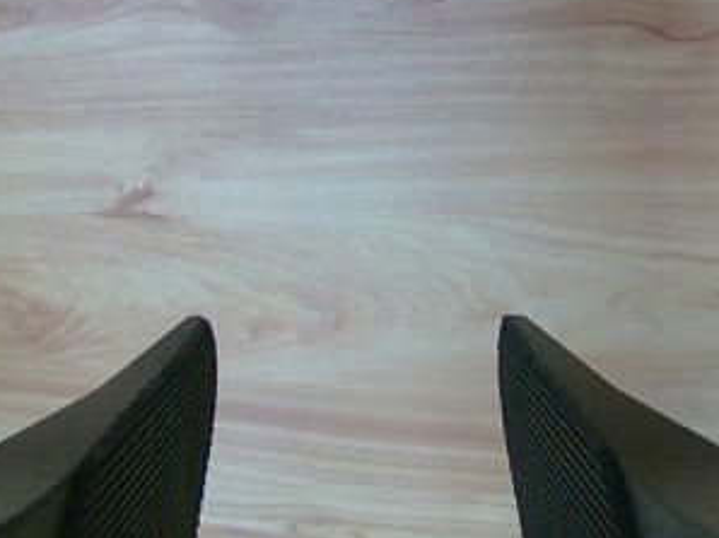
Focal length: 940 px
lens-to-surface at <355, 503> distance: 31.8 cm
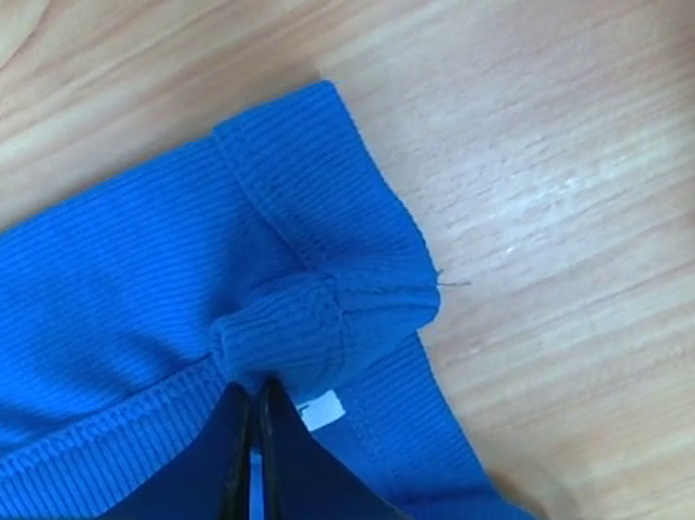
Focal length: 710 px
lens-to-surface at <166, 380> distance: 15.6 cm
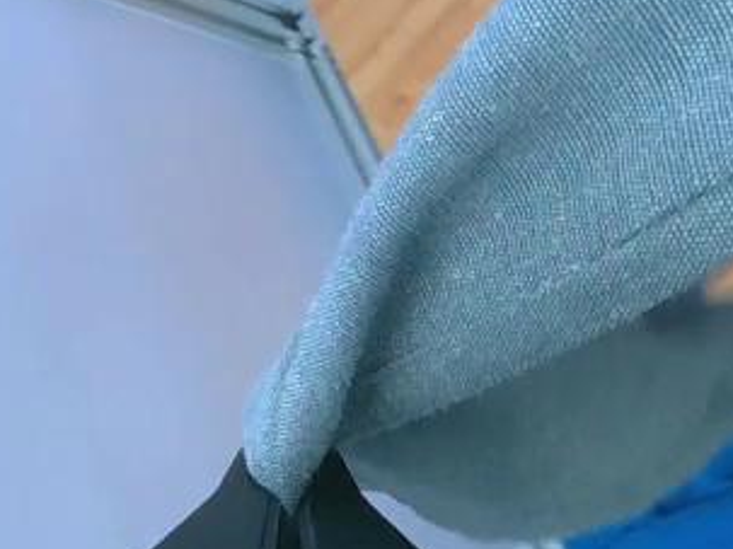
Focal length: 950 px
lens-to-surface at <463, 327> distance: 12.1 cm
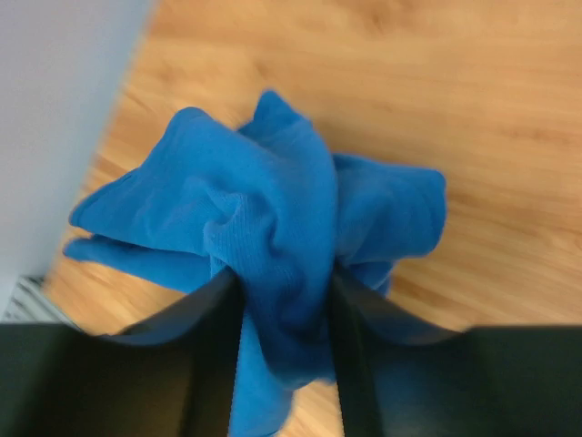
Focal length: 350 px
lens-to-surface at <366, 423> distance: 7.4 cm
